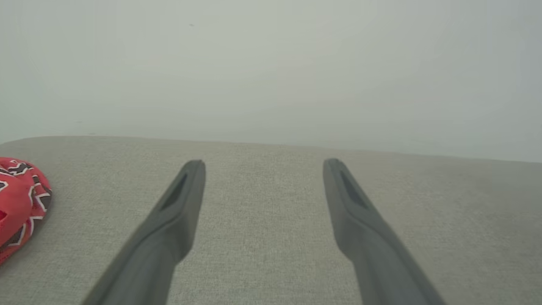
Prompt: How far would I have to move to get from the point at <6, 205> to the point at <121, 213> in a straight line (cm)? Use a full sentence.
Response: distance from the point at <6, 205> to the point at <121, 213> is roughly 9.9 centimetres

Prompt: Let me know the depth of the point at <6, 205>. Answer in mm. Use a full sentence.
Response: From where the picture was taken, the point at <6, 205> is about 237 millimetres away.

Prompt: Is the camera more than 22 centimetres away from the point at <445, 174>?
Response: Yes.

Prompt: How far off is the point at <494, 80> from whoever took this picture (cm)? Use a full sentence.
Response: The point at <494, 80> has a depth from the camera of 63.6 centimetres.

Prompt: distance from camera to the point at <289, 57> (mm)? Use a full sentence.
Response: Relative to the camera, the point at <289, 57> sits at a depth of 609 millimetres.

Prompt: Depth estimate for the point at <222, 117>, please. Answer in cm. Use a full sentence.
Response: Relative to the camera, the point at <222, 117> sits at a depth of 66.9 centimetres.

